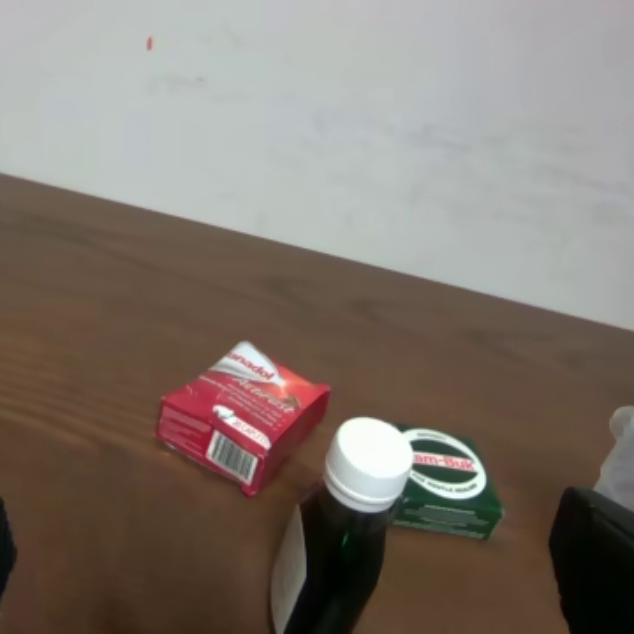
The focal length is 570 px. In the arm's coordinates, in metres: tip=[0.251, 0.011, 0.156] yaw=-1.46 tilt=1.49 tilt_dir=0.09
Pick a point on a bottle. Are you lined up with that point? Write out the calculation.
Bottle: at (344, 530)
Going straight down, the gripper lands: below the image
Gap right in the image ≈ 0.050 m
Gap up in the image ≈ 0.075 m
Image right, in the arm's axes = (cos(yaw), sin(yaw)) = (cos(-1.46), sin(-1.46)) = (0.111, -0.994)
Image up, in the arm's axes = (-sin(yaw), cos(yaw)) = (0.994, 0.111)
Move = gap right × image right + gap up × image up = 0.050 × (0.111, -0.994) + 0.075 × (0.994, 0.111) = (0.080, -0.041) m
Goal = tip + move = (0.251, 0.011) + (0.080, -0.041) = (0.331, -0.030) m
Distance to move = √(0.080² + (-0.041)²) = 0.090 m
Lined up (within 0.02 m)? 0.090 ≥ 0.02, so no
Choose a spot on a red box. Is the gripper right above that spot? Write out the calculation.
Red box: at (243, 409)
Going straight down, the gripper lands: below the image
Gap right in the image ≈ 0.016 m
Gap up in the image ≈ 0.186 m
Image right, in the arm's axes = (cos(yaw), sin(yaw)) = (cos(-1.46), sin(-1.46)) = (0.111, -0.994)
Image up, in the arm's axes = (-sin(yaw), cos(yaw)) = (0.994, 0.111)
Move = gap right × image right + gap up × image up = 0.016 × (0.111, -0.994) + 0.186 × (0.994, 0.111) = (0.187, 0.005) m
Goal = tip + move = (0.251, 0.011) + (0.187, 0.005) = (0.438, 0.016) m
Distance to move = √(0.187² + 0.005²) = 0.187 m
Lined up (within 0.02 m)? 0.187 ≥ 0.02, so no
